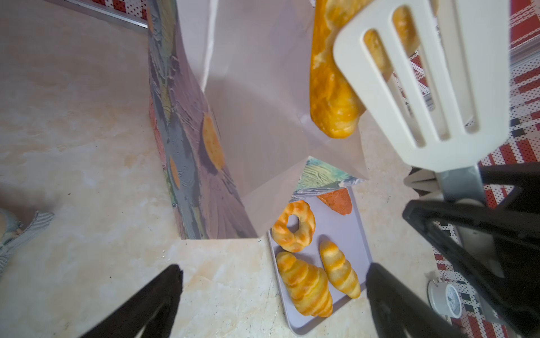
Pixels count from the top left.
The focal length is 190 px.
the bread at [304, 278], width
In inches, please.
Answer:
That'd be about 3 inches.
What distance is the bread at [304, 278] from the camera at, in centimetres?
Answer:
The depth is 34 centimetres.
